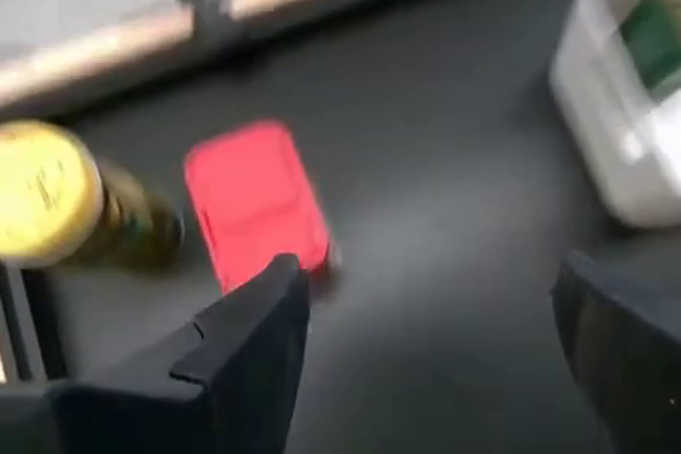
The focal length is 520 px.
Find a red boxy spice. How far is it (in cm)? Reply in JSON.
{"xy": [256, 202], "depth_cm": 22.1}
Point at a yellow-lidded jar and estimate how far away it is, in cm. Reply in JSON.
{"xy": [23, 193], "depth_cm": 19.3}
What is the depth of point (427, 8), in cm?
34.1
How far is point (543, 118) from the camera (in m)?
0.323
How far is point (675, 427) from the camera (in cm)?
6.8
